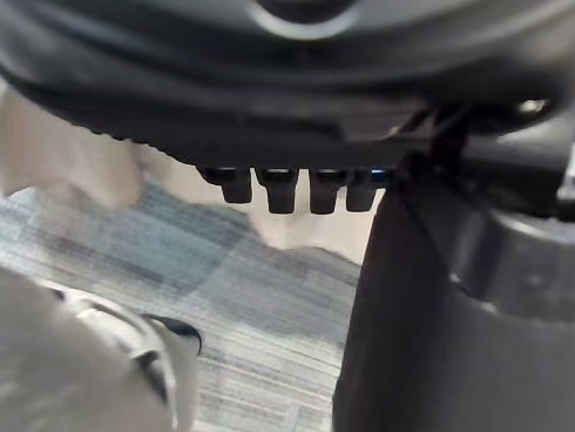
The camera is separated from the point at (275, 139) by 6.8 cm.
Seen from the camera, the point at (87, 74) lies at a depth of 5.7 cm.
The point at (257, 351) lies at a distance from the point at (87, 74) of about 60.2 cm.
The distance of the point at (330, 153) from the point at (357, 346) is about 3.9 cm.
The camera is separated from the point at (187, 119) by 6.3 cm.
From where the picture was taken, the point at (257, 351) is about 60.1 cm away.
The point at (330, 153) has a depth from the camera of 7.1 cm.
The point at (18, 251) sits 52.6 cm from the camera.
